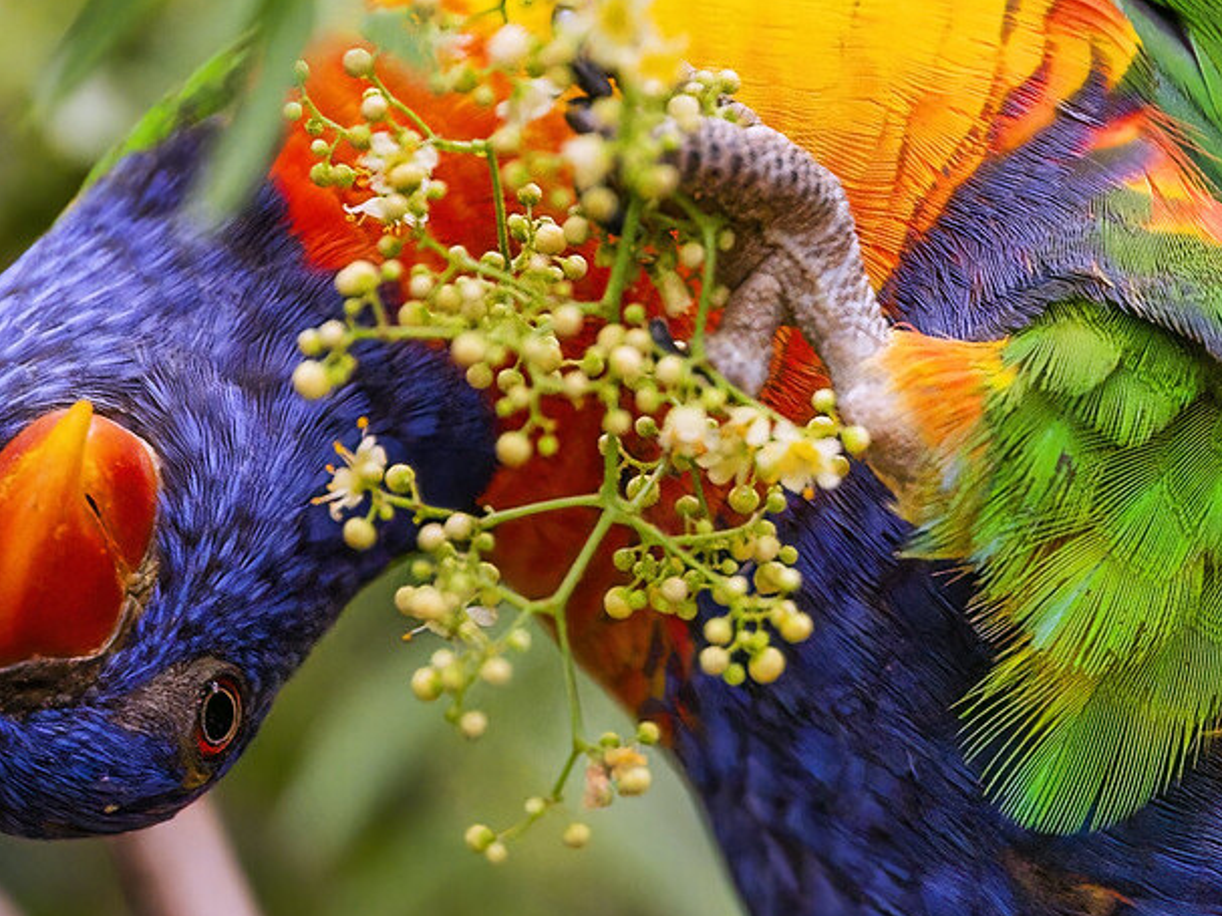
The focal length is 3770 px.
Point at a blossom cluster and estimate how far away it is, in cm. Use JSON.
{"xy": [562, 395], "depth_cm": 27.8}
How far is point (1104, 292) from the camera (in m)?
0.322
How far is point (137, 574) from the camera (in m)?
0.307
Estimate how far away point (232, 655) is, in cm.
31.8
